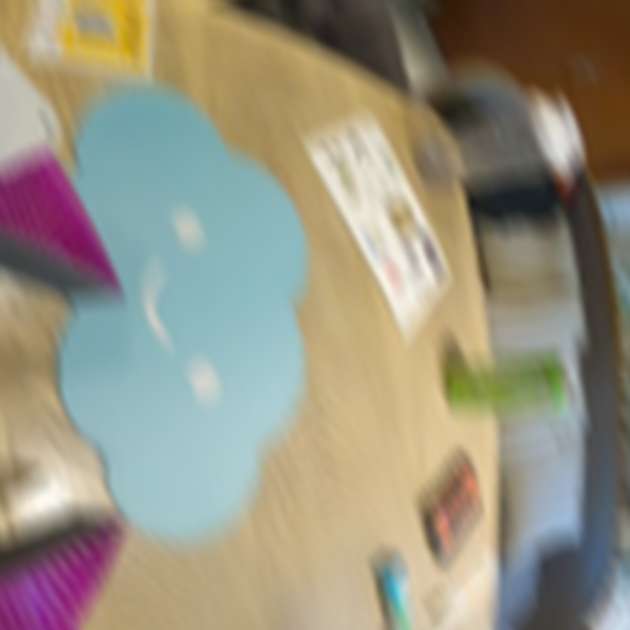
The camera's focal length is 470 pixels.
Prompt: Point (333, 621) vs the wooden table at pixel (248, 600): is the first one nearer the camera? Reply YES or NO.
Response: NO

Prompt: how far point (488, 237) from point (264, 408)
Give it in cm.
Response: 112.7

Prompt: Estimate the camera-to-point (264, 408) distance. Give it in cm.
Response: 33.4

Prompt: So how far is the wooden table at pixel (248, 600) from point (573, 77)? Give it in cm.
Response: 335.1

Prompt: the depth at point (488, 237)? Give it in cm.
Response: 127.9

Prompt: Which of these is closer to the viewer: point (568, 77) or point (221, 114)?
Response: point (221, 114)

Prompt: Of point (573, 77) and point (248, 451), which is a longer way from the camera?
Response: point (573, 77)

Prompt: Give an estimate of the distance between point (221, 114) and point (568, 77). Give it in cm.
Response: 312.7

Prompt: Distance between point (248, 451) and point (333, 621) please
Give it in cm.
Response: 19.1

